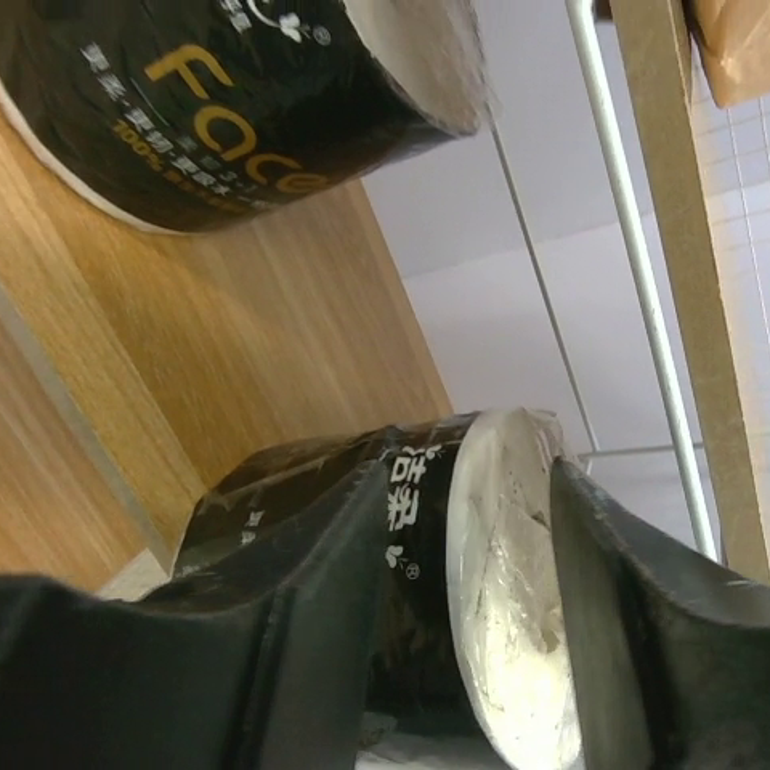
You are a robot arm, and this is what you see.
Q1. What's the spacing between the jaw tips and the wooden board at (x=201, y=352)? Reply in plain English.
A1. Straight-line range from the fingertips to the wooden board at (x=201, y=352): 115 mm.

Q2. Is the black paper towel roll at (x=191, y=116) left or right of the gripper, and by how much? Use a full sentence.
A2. The lateral shift required before the jaws line up with the black paper towel roll at (x=191, y=116) is 69 mm left.

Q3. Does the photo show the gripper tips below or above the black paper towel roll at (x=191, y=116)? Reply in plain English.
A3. The gripper tips appear below the black paper towel roll at (x=191, y=116) in the photo.

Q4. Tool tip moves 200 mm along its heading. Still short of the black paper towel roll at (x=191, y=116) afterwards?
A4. no

